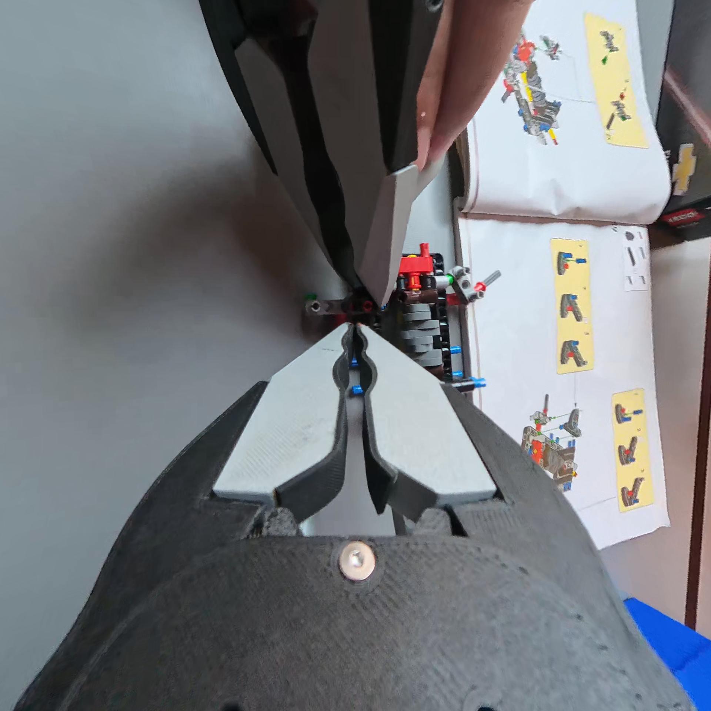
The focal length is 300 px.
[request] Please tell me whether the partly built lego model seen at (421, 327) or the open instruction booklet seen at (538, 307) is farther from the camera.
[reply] the open instruction booklet
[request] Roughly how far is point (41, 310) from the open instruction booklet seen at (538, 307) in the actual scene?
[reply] 284 millimetres
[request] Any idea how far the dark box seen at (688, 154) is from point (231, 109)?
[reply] 341 millimetres
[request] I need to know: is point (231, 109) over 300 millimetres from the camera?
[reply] no
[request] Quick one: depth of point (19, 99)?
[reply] 127 millimetres
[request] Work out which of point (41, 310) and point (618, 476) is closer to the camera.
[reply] point (41, 310)
